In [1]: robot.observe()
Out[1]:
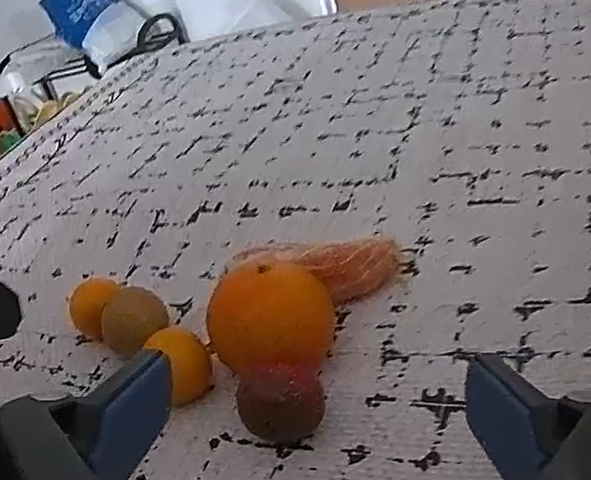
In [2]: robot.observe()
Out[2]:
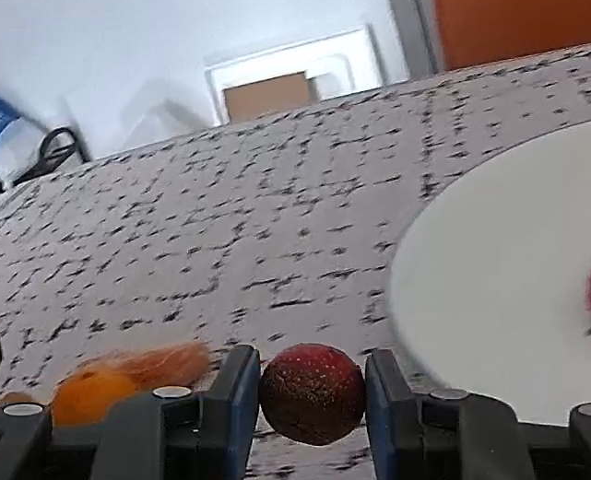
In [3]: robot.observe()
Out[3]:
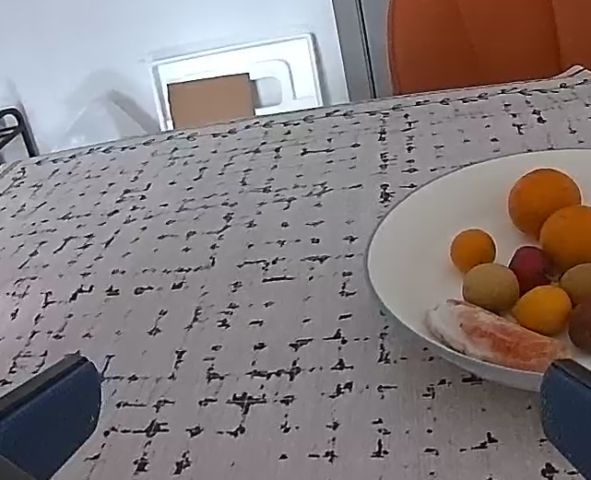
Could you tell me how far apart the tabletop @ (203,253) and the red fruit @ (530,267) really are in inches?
8.3 inches.
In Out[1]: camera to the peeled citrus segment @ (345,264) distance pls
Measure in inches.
9.3 inches.
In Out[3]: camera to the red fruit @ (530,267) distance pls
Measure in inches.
12.8 inches.
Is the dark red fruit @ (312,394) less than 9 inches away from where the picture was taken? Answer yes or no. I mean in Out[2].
Yes.
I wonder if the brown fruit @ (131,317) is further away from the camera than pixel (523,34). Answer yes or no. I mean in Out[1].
No.
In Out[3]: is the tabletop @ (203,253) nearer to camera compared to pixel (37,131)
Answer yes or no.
Yes.
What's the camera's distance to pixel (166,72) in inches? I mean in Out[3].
73.5 inches.
